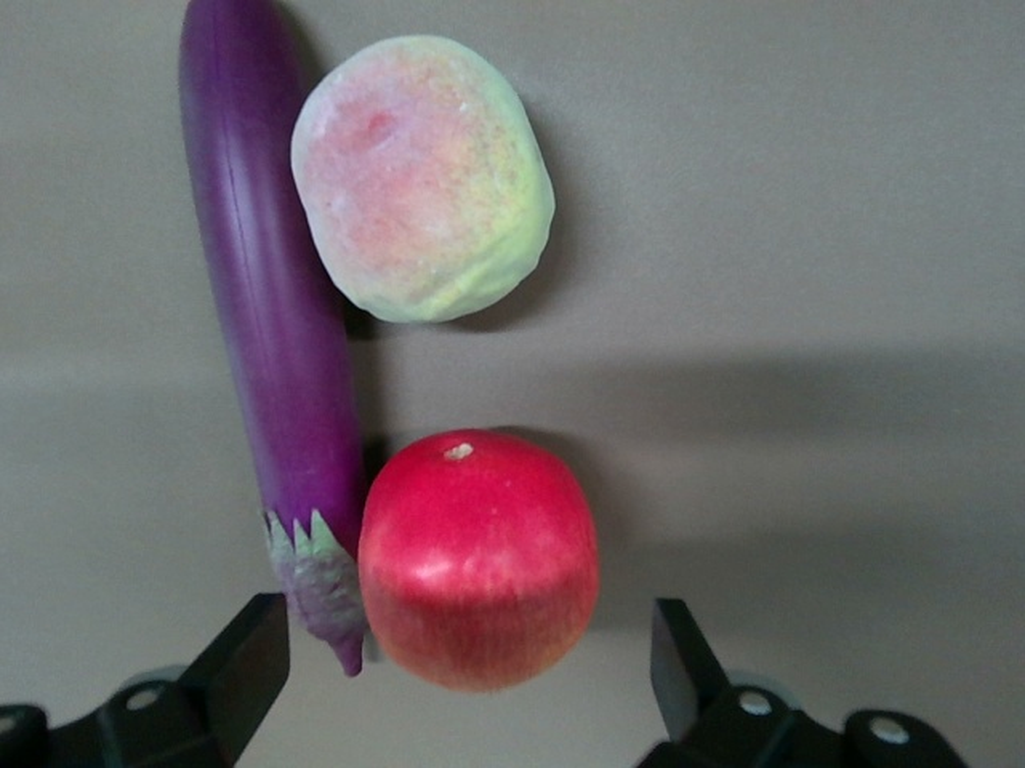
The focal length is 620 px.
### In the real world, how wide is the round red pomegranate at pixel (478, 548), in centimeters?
Around 6.8 cm.

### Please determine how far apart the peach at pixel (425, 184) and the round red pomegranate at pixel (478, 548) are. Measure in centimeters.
Around 9.4 cm.

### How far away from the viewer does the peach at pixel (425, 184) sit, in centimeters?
Around 15.2 cm.

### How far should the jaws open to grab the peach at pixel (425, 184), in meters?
Around 0.064 m.

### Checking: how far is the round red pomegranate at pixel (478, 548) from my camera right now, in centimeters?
Around 16.3 cm.

